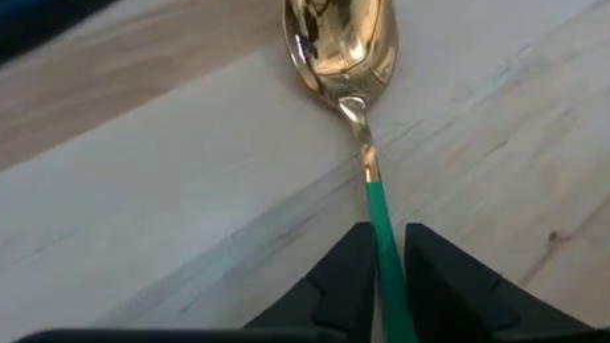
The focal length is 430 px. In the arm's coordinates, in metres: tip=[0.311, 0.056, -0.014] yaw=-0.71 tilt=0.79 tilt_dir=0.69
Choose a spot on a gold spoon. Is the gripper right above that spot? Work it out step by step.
Gold spoon: pixel (339, 15)
Going straight down, the gripper lands at: (391, 245)
Error right in the picture ≈ -0.016 m
Error up in the picture ≈ 0.060 m
Picture right, in the arm's axes = (cos(yaw), sin(yaw)) = (cos(-0.71), sin(-0.71)) = (0.758, -0.652)
Picture up, in the arm's axes = (-sin(yaw), cos(yaw)) = (0.652, 0.758)
Move = error right * picture right + error up * picture up = -0.016 * (0.758, -0.652) + 0.060 * (0.652, 0.758) = (0.027, 0.056) m
New position = tip + move = (0.311, 0.056) + (0.027, 0.056) = (0.338, 0.112) m
Length of the move = sqrt(0.027^2 + 0.056^2) = 0.062 m
Lined up (within 0.02 m)? 0.062 >= 0.02, so no
